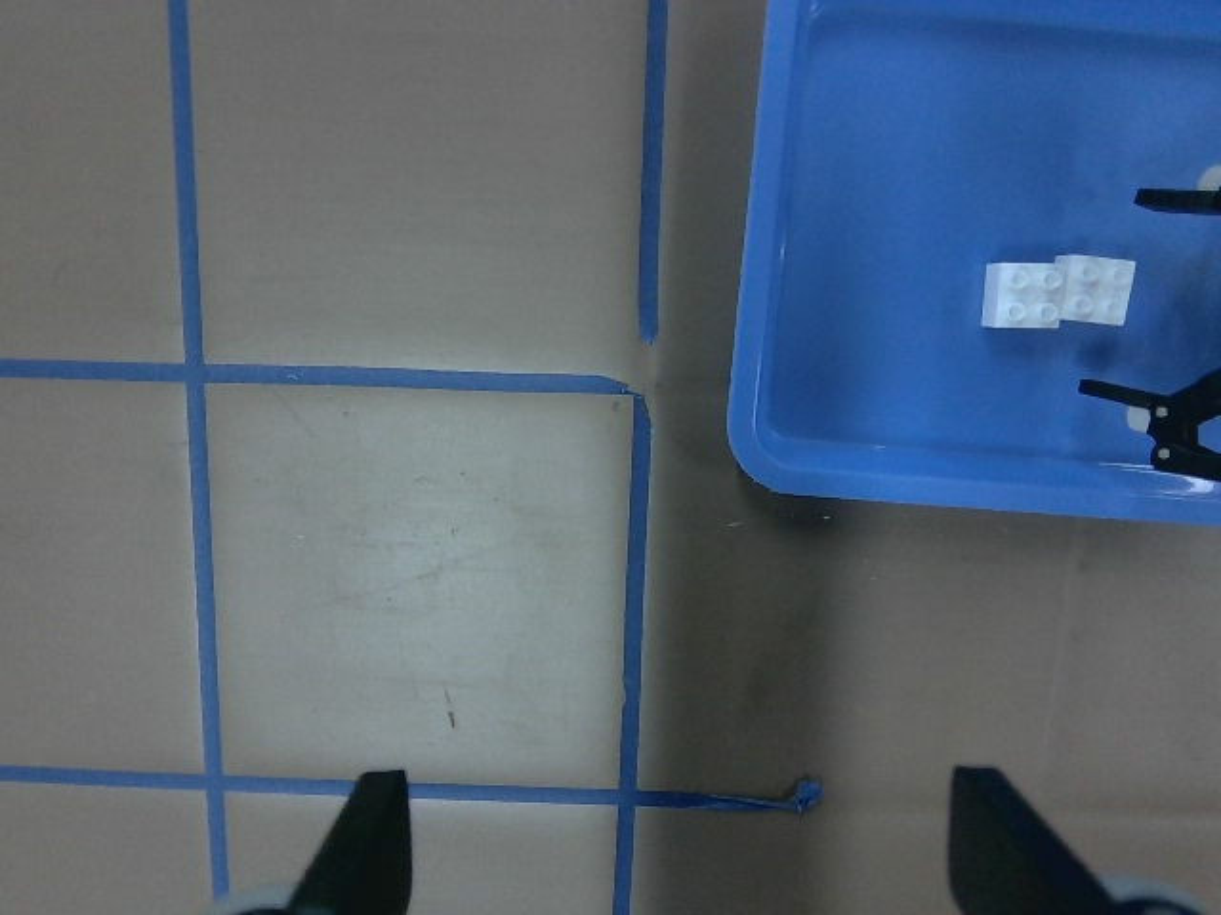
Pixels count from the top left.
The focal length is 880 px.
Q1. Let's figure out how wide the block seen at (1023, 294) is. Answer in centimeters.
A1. 3.6 centimeters

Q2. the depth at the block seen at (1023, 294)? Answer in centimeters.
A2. 44.0 centimeters

